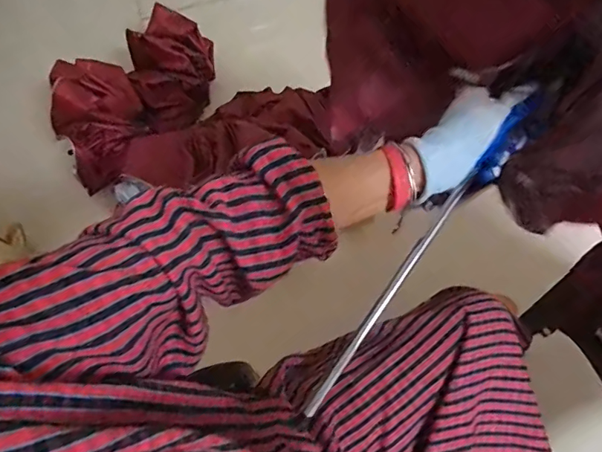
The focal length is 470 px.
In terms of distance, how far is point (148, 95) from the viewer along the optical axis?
1.216m

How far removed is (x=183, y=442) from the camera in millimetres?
253

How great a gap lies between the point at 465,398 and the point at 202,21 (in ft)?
5.237

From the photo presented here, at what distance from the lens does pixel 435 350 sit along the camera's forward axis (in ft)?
1.673

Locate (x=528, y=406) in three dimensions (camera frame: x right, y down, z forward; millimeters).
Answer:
(254, 202, 530)

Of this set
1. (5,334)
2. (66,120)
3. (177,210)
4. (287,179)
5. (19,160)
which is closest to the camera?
(5,334)

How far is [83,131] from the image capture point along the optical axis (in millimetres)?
1076

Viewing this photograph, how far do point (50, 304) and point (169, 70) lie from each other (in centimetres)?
109.9

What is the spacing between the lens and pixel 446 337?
51.4cm

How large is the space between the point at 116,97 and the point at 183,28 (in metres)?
0.286

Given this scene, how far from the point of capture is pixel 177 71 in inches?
48.61

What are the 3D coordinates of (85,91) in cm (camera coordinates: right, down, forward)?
(-49.0, -30.5, 107.7)

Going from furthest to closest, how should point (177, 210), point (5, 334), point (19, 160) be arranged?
point (19, 160) > point (177, 210) > point (5, 334)

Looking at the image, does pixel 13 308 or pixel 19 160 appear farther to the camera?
pixel 19 160

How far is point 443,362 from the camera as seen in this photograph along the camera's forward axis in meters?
0.507

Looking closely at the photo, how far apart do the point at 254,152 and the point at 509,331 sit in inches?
14.49

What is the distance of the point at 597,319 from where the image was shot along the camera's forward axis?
21.46 inches

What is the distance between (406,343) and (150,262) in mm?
322

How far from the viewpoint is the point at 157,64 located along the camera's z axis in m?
1.215

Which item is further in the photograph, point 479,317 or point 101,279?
point 479,317

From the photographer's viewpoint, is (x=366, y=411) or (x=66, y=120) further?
(x=66, y=120)

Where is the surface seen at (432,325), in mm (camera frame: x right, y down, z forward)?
(146, 110, 523)

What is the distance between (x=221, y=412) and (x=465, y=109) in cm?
32.3
